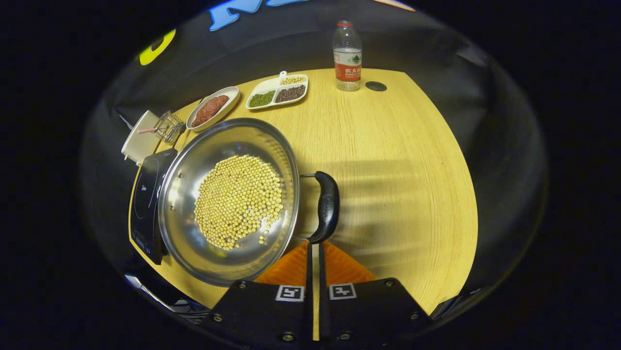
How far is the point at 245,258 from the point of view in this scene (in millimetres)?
187

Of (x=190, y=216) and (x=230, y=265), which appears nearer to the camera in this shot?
(x=230, y=265)

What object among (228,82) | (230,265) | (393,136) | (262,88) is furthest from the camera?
(228,82)

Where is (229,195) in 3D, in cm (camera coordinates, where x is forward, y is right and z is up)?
(24.2, -14.2, -3.3)

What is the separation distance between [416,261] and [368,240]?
3.55 inches

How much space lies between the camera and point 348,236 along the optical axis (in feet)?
0.635

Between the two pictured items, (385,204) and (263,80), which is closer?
(385,204)

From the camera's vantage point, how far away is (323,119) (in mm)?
286

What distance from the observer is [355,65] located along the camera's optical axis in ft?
0.778

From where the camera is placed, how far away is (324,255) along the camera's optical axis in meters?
0.114

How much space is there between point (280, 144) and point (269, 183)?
74 millimetres

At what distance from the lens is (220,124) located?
0.727 ft

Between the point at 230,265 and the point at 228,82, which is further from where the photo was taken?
the point at 228,82

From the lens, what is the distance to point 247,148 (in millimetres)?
253

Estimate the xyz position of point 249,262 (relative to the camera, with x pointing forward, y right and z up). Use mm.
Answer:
(179, -88, -135)

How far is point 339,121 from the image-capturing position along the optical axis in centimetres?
27.8

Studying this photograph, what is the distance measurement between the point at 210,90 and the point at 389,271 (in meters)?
0.825

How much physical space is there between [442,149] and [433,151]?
0.090 ft

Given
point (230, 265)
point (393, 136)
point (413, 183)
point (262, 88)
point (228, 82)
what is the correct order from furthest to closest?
1. point (228, 82)
2. point (262, 88)
3. point (393, 136)
4. point (413, 183)
5. point (230, 265)

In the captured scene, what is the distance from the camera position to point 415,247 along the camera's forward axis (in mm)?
166

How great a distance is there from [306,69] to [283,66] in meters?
0.079

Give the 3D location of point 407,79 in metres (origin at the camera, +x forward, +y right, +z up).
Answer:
(0.315, 0.293, 0.342)

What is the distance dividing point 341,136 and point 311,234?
18.8 centimetres
